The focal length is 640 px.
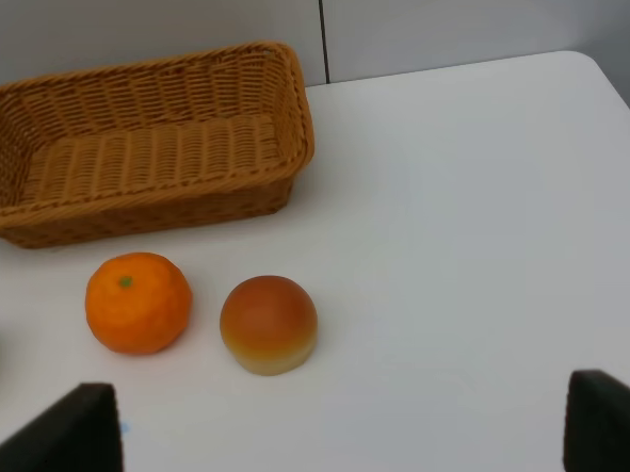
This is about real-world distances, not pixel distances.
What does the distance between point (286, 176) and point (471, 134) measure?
205 millimetres

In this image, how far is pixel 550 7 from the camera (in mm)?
632

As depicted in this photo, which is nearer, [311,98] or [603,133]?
[603,133]

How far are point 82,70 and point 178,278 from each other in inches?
10.00

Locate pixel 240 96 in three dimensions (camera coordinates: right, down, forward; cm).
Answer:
(-7.3, -13.6, 63.2)

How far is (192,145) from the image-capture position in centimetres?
61.0

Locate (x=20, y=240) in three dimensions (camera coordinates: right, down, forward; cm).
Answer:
(-23.4, 0.4, 51.8)

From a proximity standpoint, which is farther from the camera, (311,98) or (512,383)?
(311,98)

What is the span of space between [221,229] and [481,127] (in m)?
0.257

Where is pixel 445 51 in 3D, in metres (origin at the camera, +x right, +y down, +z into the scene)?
(0.132, -0.187, 0.659)

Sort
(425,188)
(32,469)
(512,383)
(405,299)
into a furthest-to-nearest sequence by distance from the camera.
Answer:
(425,188), (405,299), (512,383), (32,469)

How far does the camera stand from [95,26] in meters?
0.606

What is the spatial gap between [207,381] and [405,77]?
15.26 inches

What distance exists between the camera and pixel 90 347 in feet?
1.540

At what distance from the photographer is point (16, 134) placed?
0.595 m

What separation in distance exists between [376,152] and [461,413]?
0.267 m

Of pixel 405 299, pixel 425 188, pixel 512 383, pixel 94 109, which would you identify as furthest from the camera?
pixel 94 109

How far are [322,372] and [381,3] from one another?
0.365 metres

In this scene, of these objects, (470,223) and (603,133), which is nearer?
(470,223)

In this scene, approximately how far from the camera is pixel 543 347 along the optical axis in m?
0.426

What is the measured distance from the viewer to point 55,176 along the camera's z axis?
59.4 cm

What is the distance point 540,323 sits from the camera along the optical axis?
440 millimetres

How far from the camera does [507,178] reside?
544 mm
